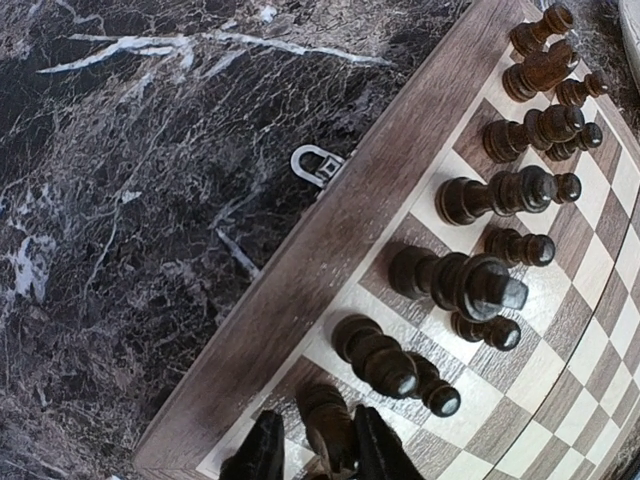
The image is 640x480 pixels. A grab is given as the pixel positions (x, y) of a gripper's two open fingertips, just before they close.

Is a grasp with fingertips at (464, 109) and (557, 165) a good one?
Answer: Yes

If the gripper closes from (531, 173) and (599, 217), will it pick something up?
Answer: No

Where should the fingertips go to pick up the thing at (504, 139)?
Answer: [[470, 89], [554, 181]]

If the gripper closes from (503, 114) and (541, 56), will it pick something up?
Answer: No

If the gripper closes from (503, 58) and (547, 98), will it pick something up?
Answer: Yes

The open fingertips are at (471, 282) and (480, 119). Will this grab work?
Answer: No

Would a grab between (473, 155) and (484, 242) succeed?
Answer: Yes

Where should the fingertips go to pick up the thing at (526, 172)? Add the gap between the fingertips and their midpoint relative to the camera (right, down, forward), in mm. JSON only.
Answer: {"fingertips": [[427, 171], [521, 222]], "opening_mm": 41, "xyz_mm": [53, -14, 100]}

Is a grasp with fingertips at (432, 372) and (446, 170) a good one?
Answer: No

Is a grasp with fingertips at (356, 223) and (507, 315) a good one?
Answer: Yes

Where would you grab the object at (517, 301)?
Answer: [[402, 190], [474, 350]]

